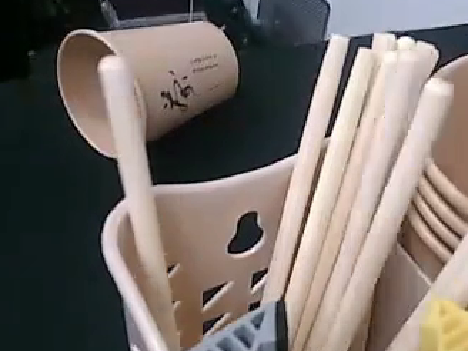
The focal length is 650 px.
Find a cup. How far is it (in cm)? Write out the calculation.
Pixel: (183, 66)
Edge pixels: (129, 28), (170, 129)
Apparent span = √((170 - 129)² + (129 - 28)²) = 109 px
Real span ≈ 5.8 cm
Depth = focal length · real span / apparent span = 650 · 5.8 / 109 = 34.6 cm
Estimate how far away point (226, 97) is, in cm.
41.4
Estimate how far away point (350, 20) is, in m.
1.07
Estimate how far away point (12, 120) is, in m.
0.38
